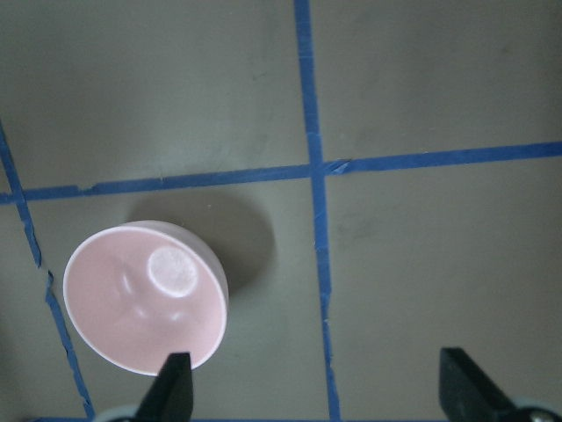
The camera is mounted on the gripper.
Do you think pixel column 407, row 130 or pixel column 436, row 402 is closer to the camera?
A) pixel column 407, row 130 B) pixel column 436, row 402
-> A
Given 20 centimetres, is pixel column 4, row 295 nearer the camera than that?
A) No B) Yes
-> A
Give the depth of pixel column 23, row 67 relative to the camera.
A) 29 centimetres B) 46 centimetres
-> A
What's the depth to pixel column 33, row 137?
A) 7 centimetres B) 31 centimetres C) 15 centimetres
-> B
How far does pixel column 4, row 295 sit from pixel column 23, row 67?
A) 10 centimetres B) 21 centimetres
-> B
